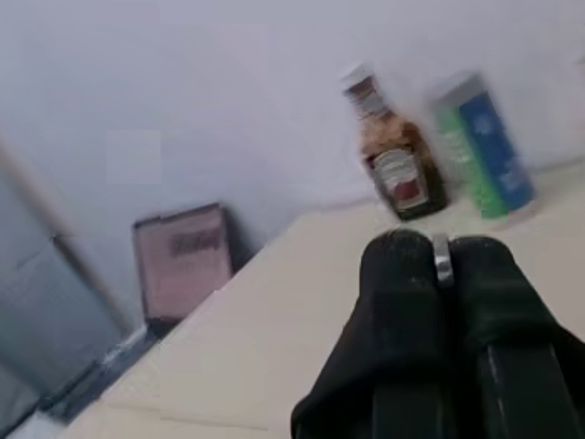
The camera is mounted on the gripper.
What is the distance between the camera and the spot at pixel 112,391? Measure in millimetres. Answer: 831 mm
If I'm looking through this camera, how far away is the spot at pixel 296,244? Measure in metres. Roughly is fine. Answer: 0.95 m
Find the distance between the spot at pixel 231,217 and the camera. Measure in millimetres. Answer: 1212 mm
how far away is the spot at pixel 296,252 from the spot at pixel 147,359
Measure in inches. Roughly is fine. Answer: 9 in
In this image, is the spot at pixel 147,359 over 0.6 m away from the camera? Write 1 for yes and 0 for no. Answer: 1
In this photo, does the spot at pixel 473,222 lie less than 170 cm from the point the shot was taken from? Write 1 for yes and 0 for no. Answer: 1
